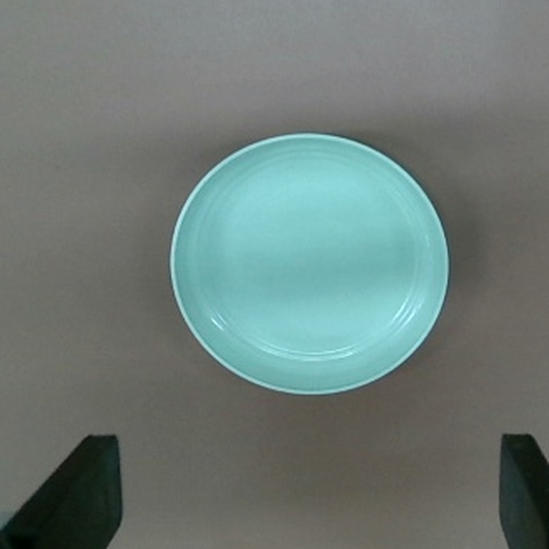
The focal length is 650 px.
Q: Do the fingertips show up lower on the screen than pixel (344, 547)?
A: No.
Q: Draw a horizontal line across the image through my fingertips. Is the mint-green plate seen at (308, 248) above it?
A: Yes.
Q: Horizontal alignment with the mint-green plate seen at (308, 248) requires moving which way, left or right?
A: Compared with the jaws, the mint-green plate is off to the left.
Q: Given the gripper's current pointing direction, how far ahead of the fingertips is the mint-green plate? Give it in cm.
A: Only counting the approach direction, the mint-green plate is forward of the fingertip plane by 31.8cm.
